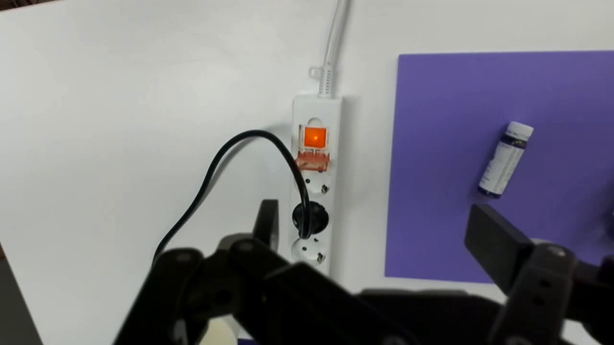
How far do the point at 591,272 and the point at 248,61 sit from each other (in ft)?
1.12

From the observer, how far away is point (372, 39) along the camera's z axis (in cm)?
35.5

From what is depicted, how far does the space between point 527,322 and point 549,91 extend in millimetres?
352

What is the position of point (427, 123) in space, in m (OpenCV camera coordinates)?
(0.125, -0.054, 0.372)

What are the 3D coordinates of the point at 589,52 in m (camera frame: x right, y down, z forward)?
(0.266, -0.115, 0.334)

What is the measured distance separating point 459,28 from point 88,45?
39.5 cm

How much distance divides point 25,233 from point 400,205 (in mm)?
500

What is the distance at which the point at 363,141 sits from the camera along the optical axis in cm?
38.7

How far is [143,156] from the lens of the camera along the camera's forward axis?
0.42 metres

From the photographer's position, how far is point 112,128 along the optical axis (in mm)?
419

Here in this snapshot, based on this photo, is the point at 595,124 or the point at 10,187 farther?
the point at 10,187

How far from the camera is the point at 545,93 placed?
1.147 feet

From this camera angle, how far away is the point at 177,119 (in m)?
0.41

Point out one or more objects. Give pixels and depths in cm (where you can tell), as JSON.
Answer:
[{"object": "small bottle", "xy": [501, 165], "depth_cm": 35.5}, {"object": "white cable", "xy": [333, 43]}, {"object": "extension cord", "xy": [318, 187]}, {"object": "black plug", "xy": [316, 217]}]

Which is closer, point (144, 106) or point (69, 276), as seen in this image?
point (144, 106)

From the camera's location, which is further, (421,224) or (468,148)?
(421,224)

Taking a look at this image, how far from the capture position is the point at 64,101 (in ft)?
1.37

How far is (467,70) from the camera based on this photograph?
352 millimetres
